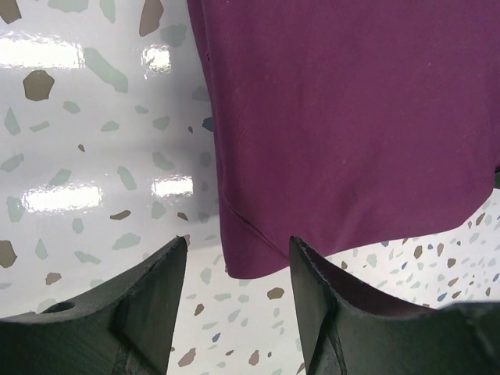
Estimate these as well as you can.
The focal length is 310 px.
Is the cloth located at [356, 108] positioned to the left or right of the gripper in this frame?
right

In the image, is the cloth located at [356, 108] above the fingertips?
yes

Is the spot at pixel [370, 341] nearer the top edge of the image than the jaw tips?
no

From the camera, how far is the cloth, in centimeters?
20.8 centimetres

